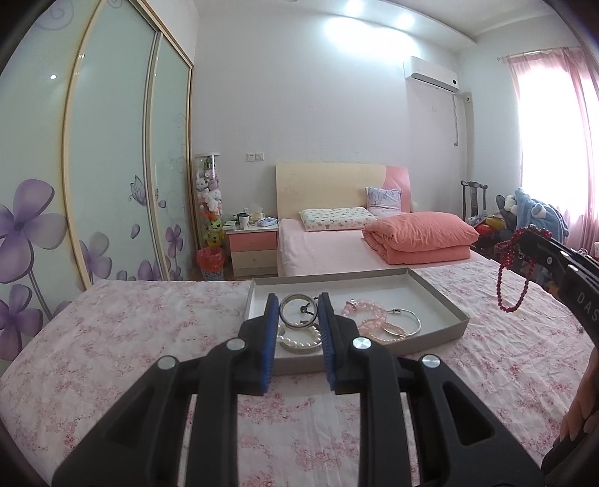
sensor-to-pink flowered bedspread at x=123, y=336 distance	27.4cm
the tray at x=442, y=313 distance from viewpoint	32.4cm
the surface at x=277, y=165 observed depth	214.9cm
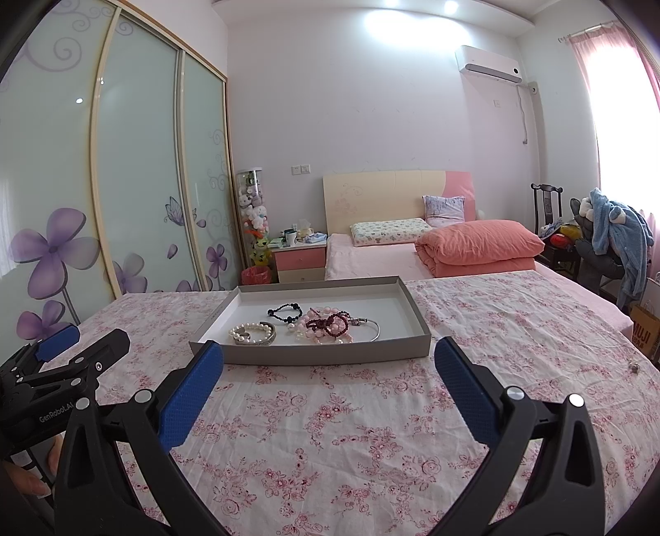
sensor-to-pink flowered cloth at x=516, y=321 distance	32.3cm
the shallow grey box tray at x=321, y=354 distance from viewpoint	29.4cm
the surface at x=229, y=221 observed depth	219.4cm
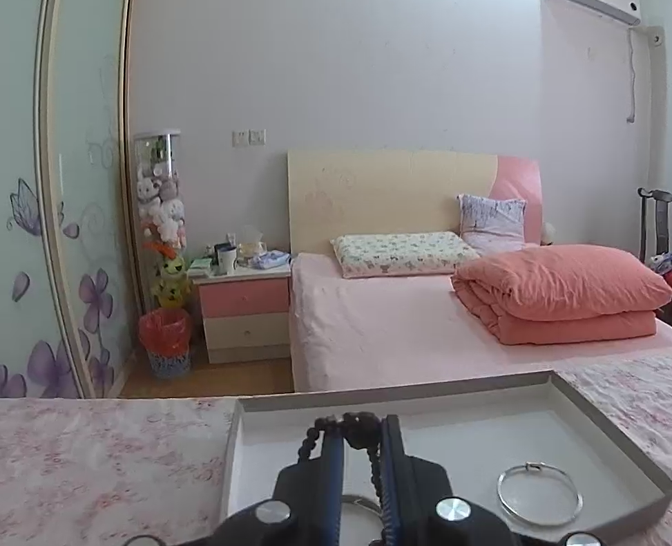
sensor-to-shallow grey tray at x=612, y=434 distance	29.4cm
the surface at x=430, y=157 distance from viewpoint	222.7cm
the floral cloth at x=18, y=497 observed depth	25.3cm
